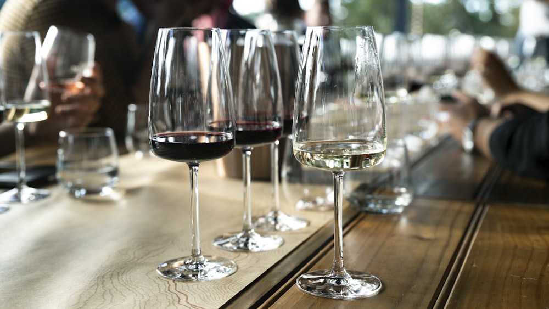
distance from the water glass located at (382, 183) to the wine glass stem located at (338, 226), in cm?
I get 31.4 cm.
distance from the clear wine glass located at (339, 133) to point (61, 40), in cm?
I get 69.2 cm.
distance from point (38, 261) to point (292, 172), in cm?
I get 33.2 cm.
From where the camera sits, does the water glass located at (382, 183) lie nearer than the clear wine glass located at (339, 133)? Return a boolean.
false
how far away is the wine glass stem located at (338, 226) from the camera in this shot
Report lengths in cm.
It's roughly 80.1 cm from the lens.
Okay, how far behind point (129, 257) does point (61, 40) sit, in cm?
48.8 cm farther.
